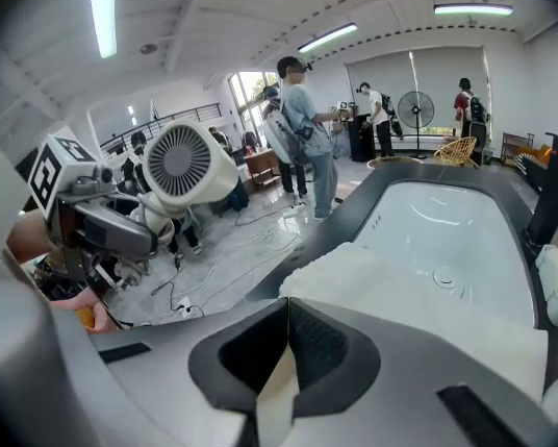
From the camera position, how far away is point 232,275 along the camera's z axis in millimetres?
1478

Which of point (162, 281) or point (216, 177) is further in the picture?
point (162, 281)

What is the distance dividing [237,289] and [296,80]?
193.1cm

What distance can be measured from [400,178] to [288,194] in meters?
2.423

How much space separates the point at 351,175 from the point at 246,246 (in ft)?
7.626

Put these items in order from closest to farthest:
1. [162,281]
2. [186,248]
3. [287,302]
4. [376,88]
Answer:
[287,302] < [162,281] < [186,248] < [376,88]

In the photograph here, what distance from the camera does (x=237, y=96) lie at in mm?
3950

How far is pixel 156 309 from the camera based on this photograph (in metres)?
1.303

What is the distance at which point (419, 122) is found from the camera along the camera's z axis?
2311 mm

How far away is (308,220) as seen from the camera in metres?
1.896

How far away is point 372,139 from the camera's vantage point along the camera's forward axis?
3026 mm

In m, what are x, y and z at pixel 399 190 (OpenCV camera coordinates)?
(0.339, -0.095, 0.368)

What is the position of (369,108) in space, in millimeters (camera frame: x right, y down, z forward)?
(2213, -2894, 3043)

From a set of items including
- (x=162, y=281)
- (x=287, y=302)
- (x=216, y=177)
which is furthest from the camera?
(x=162, y=281)

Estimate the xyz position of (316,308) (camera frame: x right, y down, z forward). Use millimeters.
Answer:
(22, 52, 86)

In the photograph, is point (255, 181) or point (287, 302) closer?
point (287, 302)

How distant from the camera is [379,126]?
8.075 feet

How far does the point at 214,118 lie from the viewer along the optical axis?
4.105 m

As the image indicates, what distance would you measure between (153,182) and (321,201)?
159.3 centimetres

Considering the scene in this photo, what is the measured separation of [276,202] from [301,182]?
1.771ft

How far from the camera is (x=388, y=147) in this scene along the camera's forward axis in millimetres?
2565

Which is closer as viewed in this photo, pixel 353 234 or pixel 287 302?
pixel 287 302

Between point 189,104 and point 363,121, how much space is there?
15.550ft
